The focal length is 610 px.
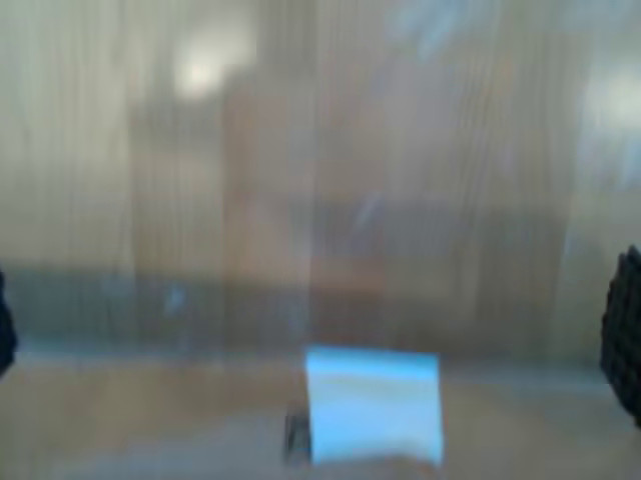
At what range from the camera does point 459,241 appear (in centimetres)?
39.9

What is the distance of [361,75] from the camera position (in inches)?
14.45

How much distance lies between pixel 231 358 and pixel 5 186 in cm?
17.8

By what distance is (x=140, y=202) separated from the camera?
0.383m

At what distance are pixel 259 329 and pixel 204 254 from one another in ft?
0.207

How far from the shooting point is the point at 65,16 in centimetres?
35.3

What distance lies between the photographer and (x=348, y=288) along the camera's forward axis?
1.326ft

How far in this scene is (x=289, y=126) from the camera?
37.4cm

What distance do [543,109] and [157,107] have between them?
0.234m

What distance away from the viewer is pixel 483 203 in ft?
1.287

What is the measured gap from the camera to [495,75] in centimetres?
37.0

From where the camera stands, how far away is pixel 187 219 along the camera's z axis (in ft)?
1.271

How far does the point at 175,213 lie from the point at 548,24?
0.253m

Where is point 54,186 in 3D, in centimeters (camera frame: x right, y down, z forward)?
(-16.8, -3.2, 37.9)

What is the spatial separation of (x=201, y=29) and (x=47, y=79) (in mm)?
96

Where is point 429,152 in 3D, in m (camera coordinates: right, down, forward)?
(0.063, -0.054, 0.382)

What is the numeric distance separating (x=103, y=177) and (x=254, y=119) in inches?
3.95

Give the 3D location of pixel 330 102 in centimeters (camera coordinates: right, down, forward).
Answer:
(0.1, -8.2, 37.1)
